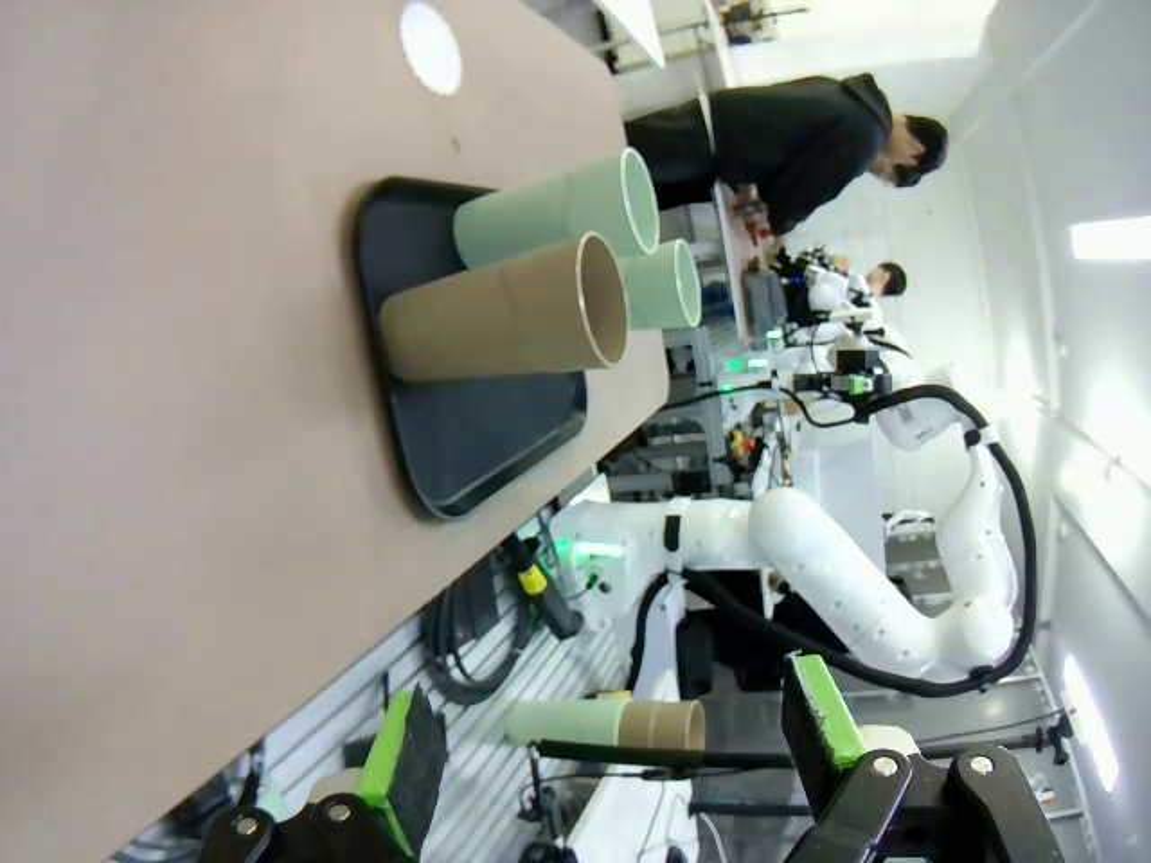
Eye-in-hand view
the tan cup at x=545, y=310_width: 6.9 centimetres
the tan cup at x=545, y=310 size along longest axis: 16.6 centimetres
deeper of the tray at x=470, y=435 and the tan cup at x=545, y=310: The tray
